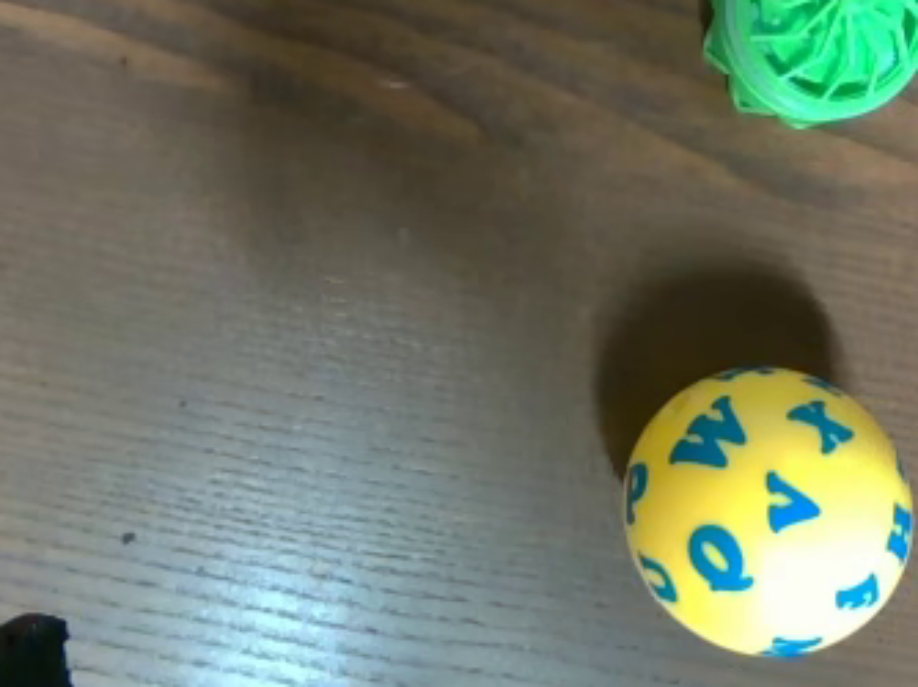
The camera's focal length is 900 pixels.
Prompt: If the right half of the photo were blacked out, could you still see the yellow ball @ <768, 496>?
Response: no

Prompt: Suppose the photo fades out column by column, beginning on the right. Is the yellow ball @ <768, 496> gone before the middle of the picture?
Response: yes

